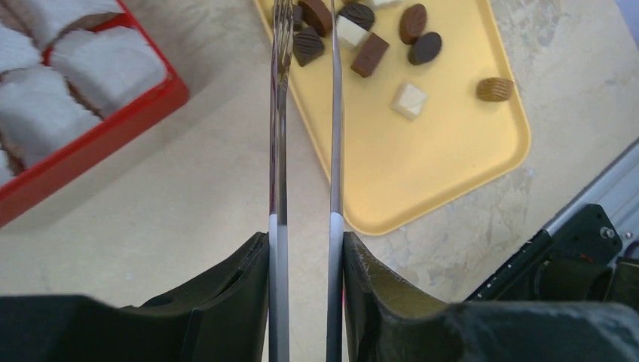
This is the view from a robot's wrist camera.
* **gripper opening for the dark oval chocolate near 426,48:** 23mm
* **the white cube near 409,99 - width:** 29mm
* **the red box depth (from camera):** 220mm
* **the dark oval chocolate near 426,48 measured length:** 38mm
